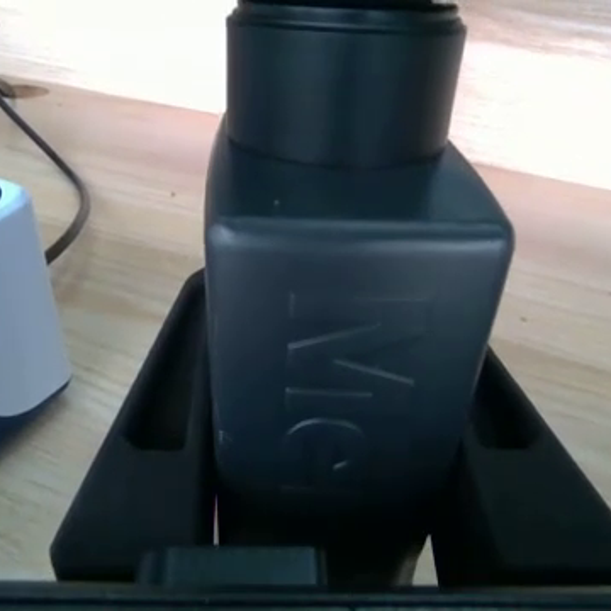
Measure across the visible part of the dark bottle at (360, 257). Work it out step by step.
Actual span ≈ 3.4 cm
Endpoints: (207, 257), (510, 257)
Span in pixels = 510 − 207 = 303 px
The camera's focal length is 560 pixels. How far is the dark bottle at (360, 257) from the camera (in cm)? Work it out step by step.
Distance = focal length × actual span ÷ span in pixels = 560 × 3.4 ÷ 303 = 6.3 cm
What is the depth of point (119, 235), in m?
0.27
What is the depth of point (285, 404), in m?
0.07
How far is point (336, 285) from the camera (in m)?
0.06
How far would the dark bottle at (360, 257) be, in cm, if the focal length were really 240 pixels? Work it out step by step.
Distance = focal length × actual span ÷ span in pixels = 240 × 3.4 ÷ 303 = 2.7 cm
